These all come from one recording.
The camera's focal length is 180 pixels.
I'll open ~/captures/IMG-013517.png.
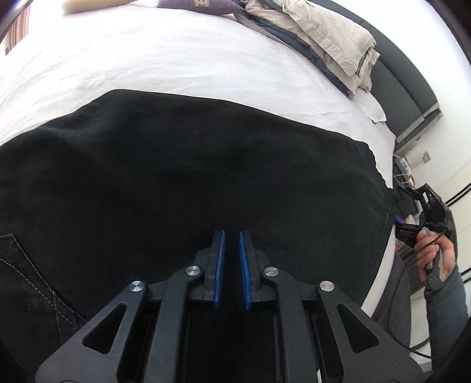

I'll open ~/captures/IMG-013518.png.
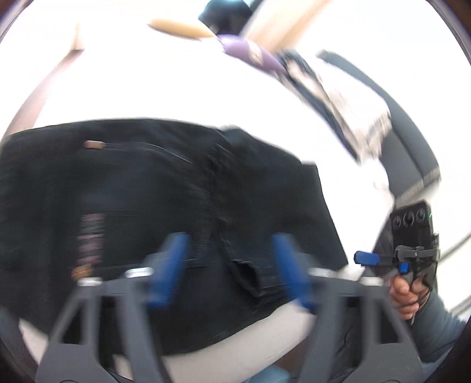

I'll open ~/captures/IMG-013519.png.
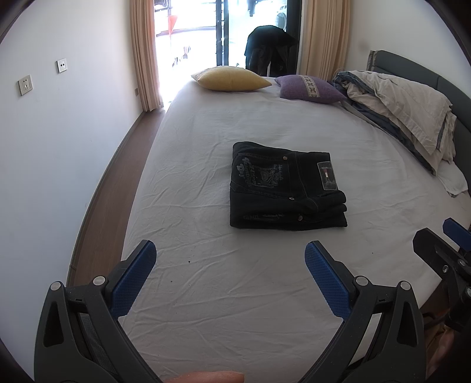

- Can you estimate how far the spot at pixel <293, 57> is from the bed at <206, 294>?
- 2.650 m
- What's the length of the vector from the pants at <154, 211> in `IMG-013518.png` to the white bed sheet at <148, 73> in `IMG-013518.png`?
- 0.318 m
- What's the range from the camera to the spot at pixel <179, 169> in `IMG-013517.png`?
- 0.126 m
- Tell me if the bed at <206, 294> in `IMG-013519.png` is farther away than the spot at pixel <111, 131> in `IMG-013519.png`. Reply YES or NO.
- NO
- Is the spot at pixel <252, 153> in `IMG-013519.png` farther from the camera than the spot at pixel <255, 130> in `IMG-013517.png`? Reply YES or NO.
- YES
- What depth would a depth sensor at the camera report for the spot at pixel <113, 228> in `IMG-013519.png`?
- 0.939 m
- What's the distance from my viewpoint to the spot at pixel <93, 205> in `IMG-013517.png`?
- 0.089 m
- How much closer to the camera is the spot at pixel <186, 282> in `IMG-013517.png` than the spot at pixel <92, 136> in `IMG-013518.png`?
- 0.094 m
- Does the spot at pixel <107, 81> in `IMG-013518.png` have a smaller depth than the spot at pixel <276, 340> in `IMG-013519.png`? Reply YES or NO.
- NO
